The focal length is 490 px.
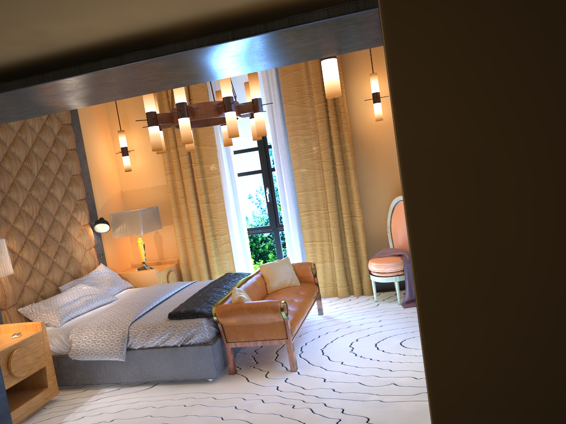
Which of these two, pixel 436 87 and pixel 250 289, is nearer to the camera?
pixel 436 87

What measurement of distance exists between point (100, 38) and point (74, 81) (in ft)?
0.95

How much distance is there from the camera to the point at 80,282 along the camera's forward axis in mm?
5340

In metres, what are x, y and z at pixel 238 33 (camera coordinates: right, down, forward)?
(-0.16, -0.68, 1.76)

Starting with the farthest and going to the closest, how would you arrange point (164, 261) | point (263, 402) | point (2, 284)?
point (164, 261)
point (2, 284)
point (263, 402)

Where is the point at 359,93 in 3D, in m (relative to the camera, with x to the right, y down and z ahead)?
(0.91, -1.53, 5.80)

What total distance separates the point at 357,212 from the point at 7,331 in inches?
148

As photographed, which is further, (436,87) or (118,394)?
(118,394)

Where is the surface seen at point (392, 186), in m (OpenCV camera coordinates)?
(1.30, -0.43, 5.86)

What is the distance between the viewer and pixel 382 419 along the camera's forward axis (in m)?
3.05

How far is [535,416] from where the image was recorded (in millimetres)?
1167

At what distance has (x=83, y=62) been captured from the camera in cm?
207

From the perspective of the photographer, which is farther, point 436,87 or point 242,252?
point 242,252

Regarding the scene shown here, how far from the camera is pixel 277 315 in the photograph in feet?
12.8

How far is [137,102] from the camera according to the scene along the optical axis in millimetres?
6456

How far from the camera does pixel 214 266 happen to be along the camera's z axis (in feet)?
20.6

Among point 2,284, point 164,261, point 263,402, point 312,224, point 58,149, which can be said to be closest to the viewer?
point 263,402

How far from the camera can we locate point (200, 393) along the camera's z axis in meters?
3.83

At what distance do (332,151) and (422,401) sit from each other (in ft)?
10.9

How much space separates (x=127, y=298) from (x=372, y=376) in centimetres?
256

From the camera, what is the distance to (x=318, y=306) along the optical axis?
17.6 ft

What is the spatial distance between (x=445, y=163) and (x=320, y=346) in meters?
3.53

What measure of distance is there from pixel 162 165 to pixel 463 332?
19.0 feet
